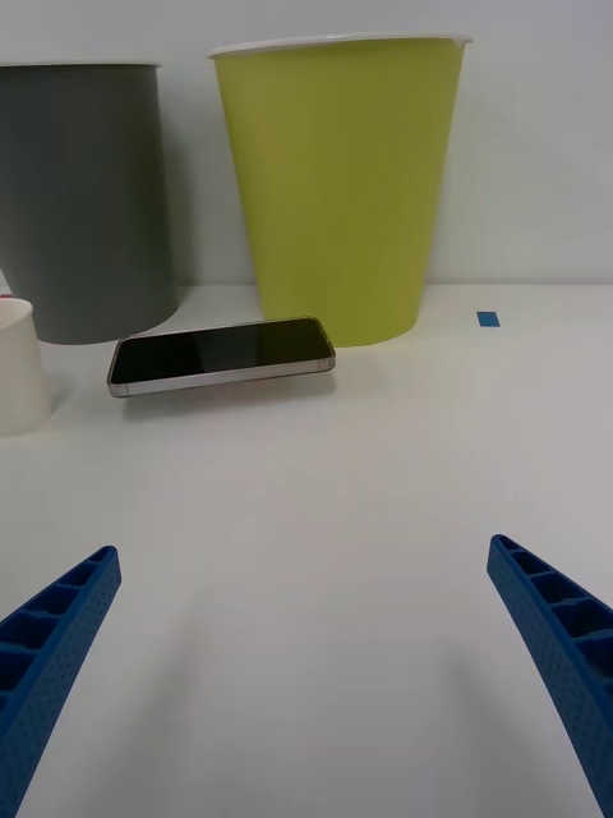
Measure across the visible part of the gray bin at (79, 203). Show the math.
Real span ≈ 23.0 cm
Opposite edges: (79, 64), (92, 343)
Apparent span = sqrt((92 - 79)^2 + (343 - 64)^2) = 279 px
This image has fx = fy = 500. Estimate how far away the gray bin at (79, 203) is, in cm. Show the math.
Depth = focal length * real span / apparent span = 500 * 23.0 / 279 = 41.2 cm
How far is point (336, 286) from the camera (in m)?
0.422
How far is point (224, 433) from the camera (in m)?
0.349
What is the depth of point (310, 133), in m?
0.351
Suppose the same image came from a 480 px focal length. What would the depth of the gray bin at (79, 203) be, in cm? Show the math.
Depth = focal length * real span / apparent span = 480 * 23.0 / 279 = 39.6 cm
